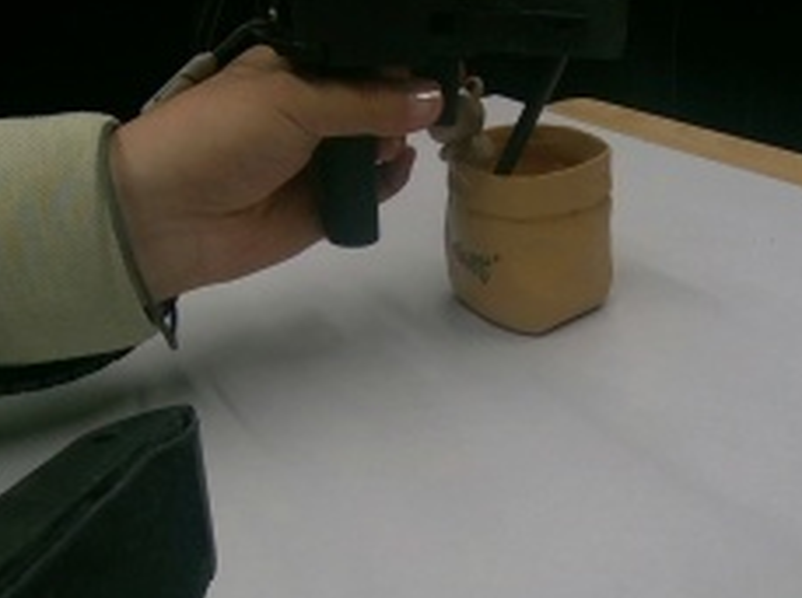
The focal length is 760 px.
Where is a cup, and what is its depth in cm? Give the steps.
Pixel: (530, 225)
Endpoints: (446, 230), (611, 230)
Size in pixels = 611 - 446 = 165 px
Physical size: about 7.6 cm
Depth = focal length * physical size / size in pixels = 760 * 7.6 / 165 = 35.0 cm
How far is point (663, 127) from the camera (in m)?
0.663
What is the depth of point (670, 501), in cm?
26.4
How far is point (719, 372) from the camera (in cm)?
32.5
